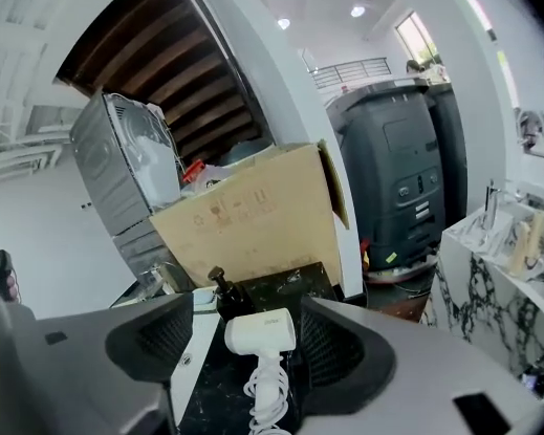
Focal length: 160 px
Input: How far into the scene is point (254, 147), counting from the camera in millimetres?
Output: It's about 1213 millimetres away.
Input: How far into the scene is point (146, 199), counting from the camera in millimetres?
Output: It's about 676 millimetres away.
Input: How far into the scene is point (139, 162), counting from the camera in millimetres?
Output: It's about 672 millimetres away.
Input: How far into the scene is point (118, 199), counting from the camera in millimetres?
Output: It's about 655 millimetres away.
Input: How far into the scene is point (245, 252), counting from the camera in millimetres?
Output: It's about 455 millimetres away.
